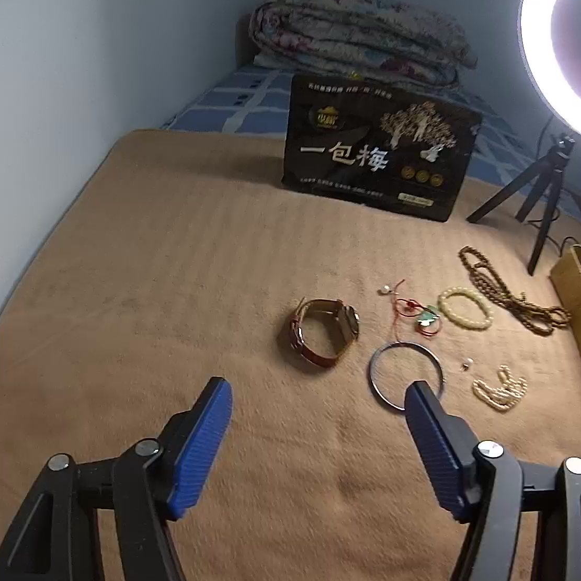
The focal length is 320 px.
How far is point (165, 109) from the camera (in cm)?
53.2
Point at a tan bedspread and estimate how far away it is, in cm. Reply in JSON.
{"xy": [170, 280], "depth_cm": 29.5}
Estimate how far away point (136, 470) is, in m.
0.063
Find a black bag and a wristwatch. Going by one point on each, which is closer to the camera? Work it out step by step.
Black bag: at (367, 143), depth ~ 36.5 cm
Wristwatch: at (344, 315), depth ~ 28.1 cm
Depths: 28.1 < 36.5
Closer: wristwatch
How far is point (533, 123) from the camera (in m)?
1.277
